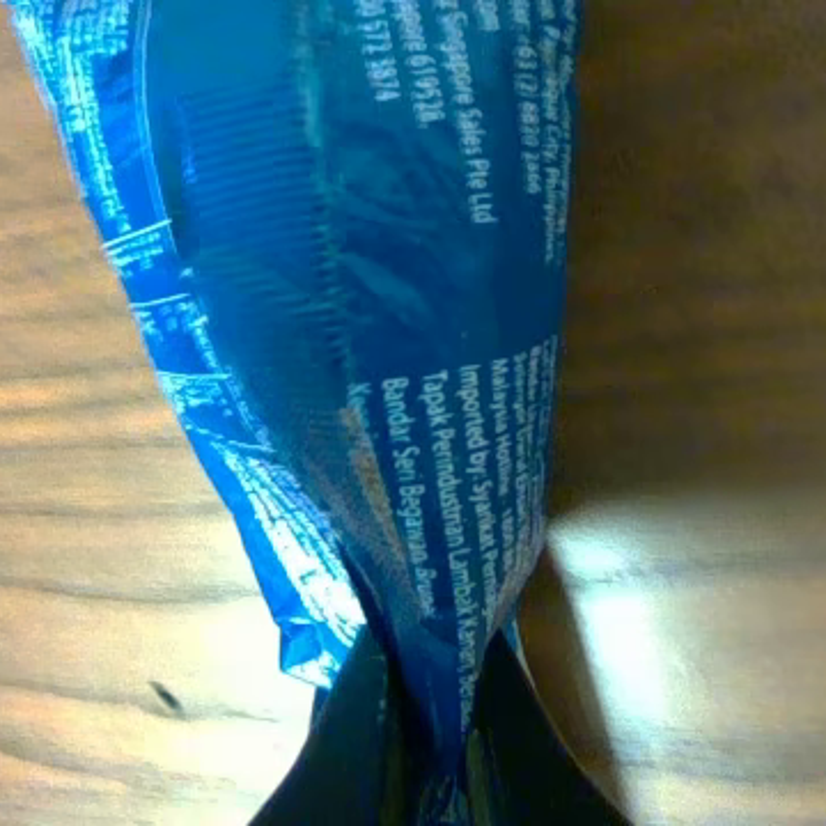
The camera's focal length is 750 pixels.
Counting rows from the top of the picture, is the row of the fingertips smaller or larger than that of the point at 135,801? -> Smaller.
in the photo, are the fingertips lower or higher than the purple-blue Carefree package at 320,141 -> Lower.
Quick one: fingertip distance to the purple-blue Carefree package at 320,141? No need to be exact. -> About 7 cm.
